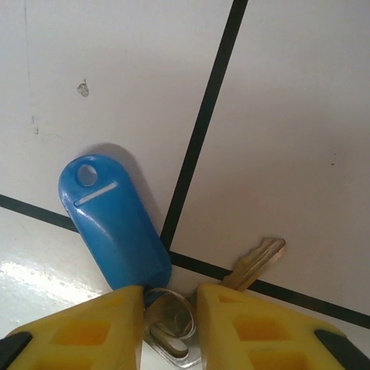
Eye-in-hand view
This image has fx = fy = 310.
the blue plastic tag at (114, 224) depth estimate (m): 0.090
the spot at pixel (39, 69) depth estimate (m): 0.089
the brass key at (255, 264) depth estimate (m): 0.093
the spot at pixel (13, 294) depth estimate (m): 0.098
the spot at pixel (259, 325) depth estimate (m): 0.072
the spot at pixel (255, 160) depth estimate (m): 0.090
